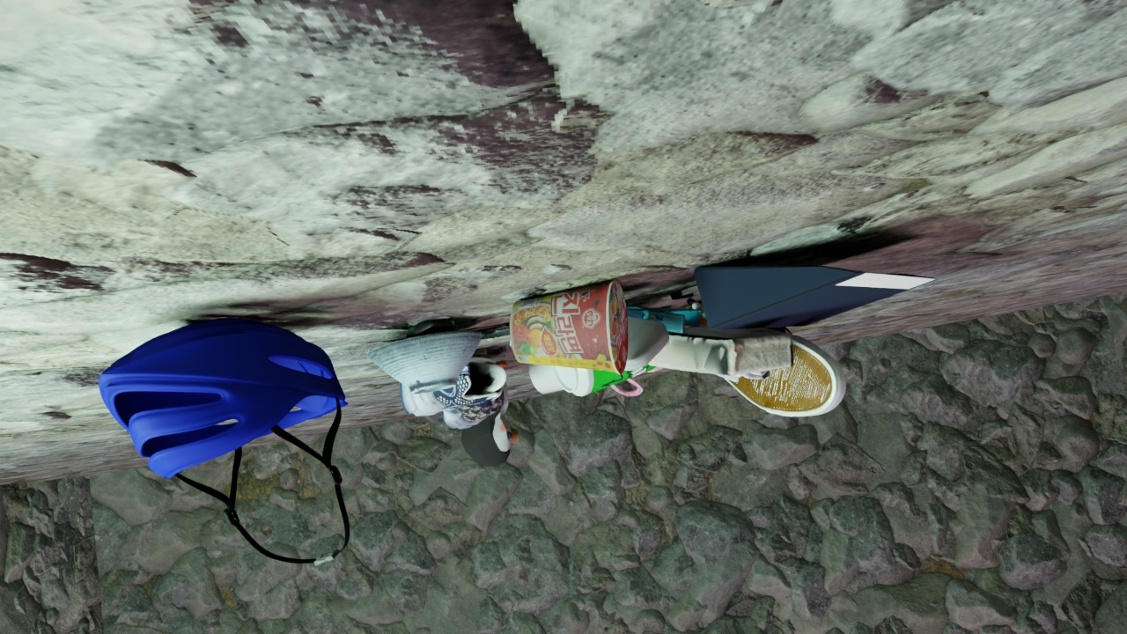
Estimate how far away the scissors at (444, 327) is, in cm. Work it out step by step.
Edges: (406, 329), (509, 328)
True span across the line of sight ≈ 12.6 cm
Apparent span = sqrt((509 - 406)^2 + (329 - 328)^2) = 103 px
Focal length ≈ 810 px
Distance = focal length * true span / apparent span = 810 * 12.6 / 103 = 99.1 cm
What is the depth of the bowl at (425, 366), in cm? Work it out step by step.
Edges: (368, 355), (481, 338)
True span across the line of sight ≈ 13.5 cm
Apparent span = sqrt((481 - 368)^2 + (355 - 338)^2) = 114 px
Distance = focal length * true span / apparent span = 810 * 13.5 / 114 = 95.9 cm
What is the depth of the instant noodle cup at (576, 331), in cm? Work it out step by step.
Edges: (509, 326), (628, 326)
True span across the line of sight ≈ 12.6 cm
Apparent span = 628 - 509 = 119 px
Distance = focal length * true span / apparent span = 810 * 12.6 / 119 = 85.8 cm
